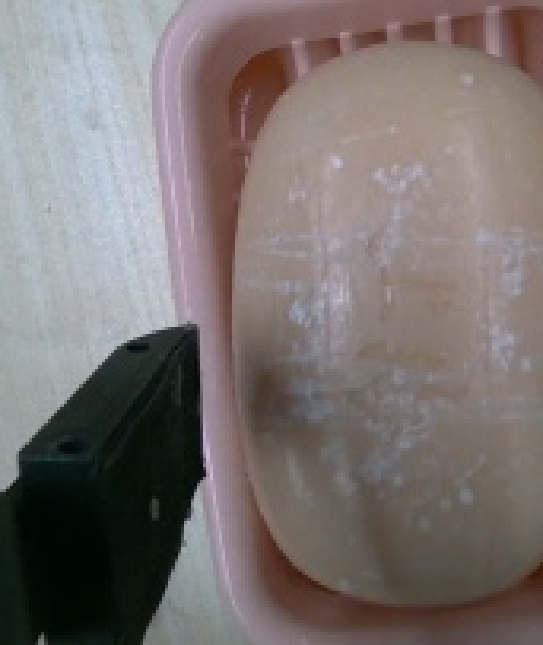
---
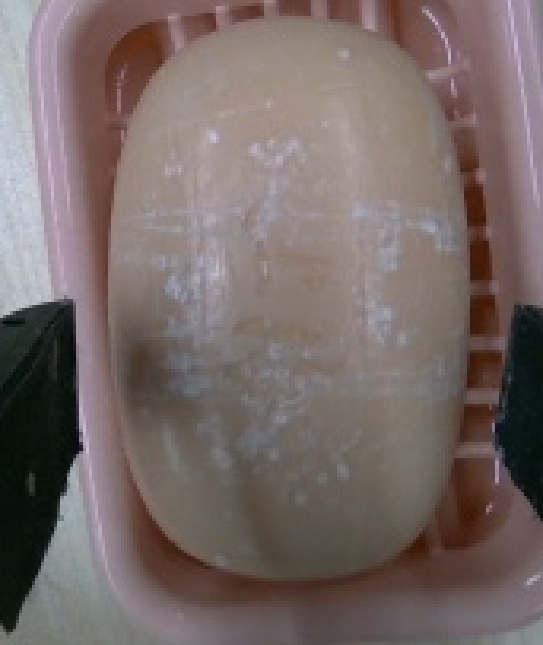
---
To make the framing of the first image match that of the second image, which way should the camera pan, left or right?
right
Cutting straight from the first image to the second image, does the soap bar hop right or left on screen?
left
